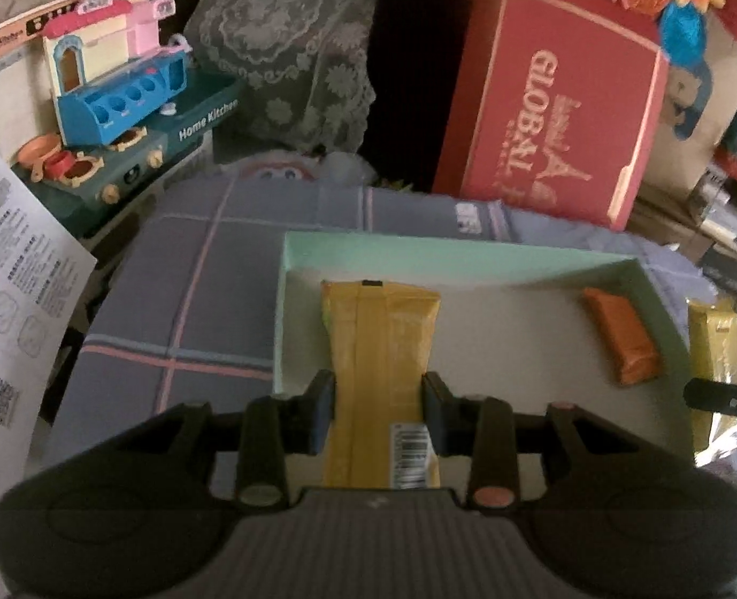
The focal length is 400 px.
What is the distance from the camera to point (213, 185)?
1.405ft

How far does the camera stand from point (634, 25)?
392 millimetres

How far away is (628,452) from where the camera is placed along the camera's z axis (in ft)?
0.229

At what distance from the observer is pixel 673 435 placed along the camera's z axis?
0.960ft

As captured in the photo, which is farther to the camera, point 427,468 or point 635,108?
point 635,108

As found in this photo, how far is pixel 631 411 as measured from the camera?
1.007ft

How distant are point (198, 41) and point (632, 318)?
1024mm

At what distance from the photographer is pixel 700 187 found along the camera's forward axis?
0.582m

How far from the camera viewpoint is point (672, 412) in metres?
0.306

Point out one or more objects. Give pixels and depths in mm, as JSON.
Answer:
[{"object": "yellow snack packet", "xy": [379, 326], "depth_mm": 162}, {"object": "red gift box", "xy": [559, 101], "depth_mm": 477}, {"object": "orange packet", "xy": [620, 336], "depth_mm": 339}, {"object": "mint-green box", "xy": [424, 251], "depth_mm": 336}]

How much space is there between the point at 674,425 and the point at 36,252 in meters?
0.709

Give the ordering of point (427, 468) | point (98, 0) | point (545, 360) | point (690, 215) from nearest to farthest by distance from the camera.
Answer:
point (427, 468) → point (545, 360) → point (98, 0) → point (690, 215)

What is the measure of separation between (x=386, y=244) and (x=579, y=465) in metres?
0.275

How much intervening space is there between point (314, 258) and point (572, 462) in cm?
28.3

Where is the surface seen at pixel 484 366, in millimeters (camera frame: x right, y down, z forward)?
(96, 56, 319)

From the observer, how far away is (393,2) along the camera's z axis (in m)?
0.580

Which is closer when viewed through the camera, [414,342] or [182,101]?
[414,342]

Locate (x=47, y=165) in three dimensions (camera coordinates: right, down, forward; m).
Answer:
(-0.509, -0.205, 0.449)
